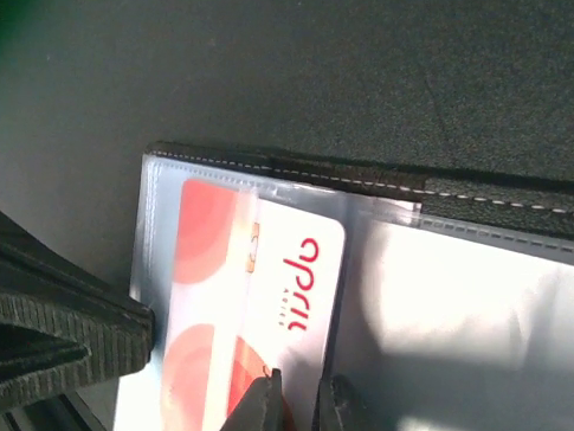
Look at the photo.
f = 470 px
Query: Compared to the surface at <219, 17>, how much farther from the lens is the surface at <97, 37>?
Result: 5.5 centimetres
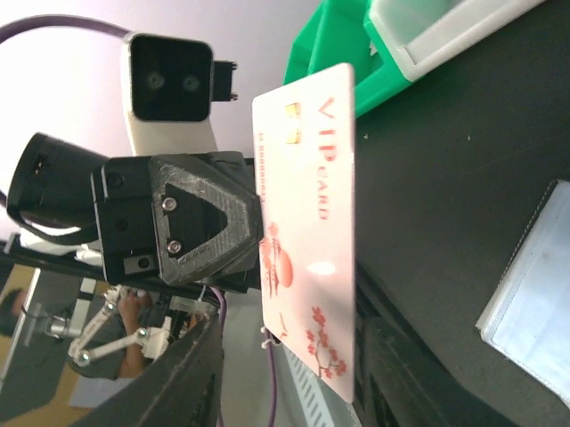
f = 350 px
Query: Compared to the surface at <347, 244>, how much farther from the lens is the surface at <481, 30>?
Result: 16.0 centimetres
